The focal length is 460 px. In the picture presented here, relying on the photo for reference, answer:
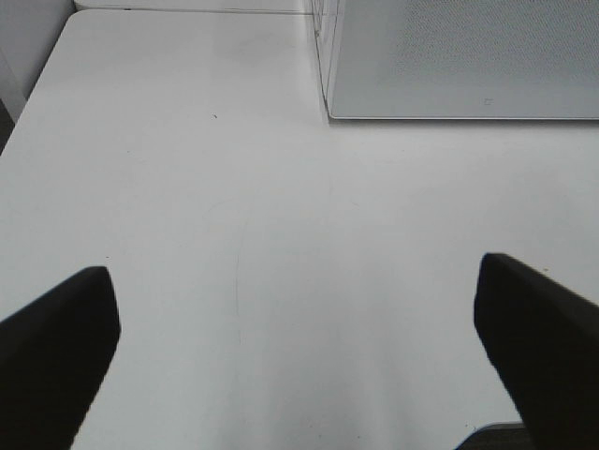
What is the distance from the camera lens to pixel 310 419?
13.45 inches

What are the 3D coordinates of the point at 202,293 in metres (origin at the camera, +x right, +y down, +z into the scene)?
(-0.082, 0.077, 0.401)

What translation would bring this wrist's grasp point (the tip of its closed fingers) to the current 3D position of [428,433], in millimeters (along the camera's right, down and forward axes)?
(95, 135, 219)

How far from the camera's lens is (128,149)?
0.505 meters

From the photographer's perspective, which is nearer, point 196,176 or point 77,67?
point 196,176

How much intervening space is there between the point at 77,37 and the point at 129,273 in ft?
1.288

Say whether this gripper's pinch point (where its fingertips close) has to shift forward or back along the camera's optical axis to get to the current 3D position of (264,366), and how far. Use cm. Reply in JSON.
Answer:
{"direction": "forward", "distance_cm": 24.3}

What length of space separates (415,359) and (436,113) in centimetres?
29.5

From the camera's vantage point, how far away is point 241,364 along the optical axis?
1.196 feet

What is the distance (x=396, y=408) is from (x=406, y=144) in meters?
0.290

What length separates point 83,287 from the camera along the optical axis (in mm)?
105

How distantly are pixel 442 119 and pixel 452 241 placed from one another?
0.173 m

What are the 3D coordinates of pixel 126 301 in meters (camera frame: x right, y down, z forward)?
(-0.145, 0.082, 0.393)

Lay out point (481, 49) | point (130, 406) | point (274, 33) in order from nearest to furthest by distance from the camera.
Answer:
1. point (130, 406)
2. point (481, 49)
3. point (274, 33)

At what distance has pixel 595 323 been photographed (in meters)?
0.084

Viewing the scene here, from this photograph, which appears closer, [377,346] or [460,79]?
[377,346]

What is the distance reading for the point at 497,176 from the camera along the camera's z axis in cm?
50.6

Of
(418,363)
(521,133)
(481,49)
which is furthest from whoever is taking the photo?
(521,133)

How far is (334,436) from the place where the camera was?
33.5 centimetres

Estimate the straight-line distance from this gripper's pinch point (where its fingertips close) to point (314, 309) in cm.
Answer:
28.2

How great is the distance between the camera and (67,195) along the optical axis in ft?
1.513

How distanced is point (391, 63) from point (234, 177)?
205 mm

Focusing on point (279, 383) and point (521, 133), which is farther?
point (521, 133)

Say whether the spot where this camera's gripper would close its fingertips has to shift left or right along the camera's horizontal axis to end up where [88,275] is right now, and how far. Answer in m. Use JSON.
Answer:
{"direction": "left", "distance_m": 0.049}

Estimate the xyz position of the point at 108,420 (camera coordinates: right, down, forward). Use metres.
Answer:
(-0.136, 0.155, 0.335)

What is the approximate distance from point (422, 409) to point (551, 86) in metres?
0.383

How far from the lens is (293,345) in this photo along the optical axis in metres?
0.376
